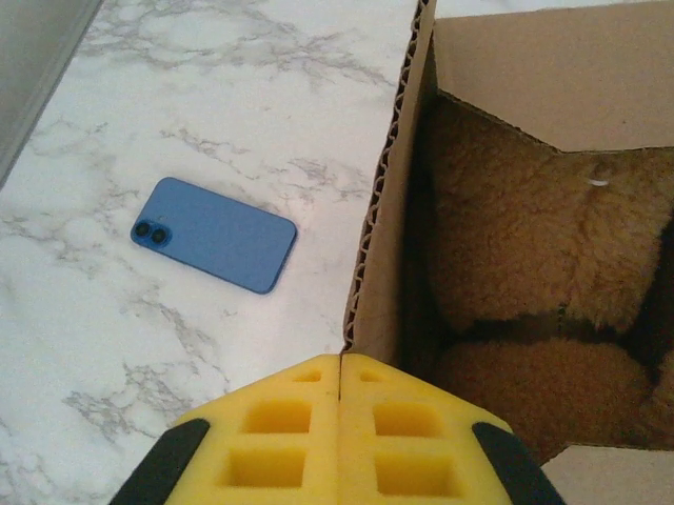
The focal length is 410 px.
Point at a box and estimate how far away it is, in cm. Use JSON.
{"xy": [501, 63], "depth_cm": 16.0}
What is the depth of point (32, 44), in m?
0.48
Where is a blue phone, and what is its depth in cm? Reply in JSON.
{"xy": [237, 242], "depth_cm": 36.8}
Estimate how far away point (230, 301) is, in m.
0.36
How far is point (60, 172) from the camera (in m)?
0.42
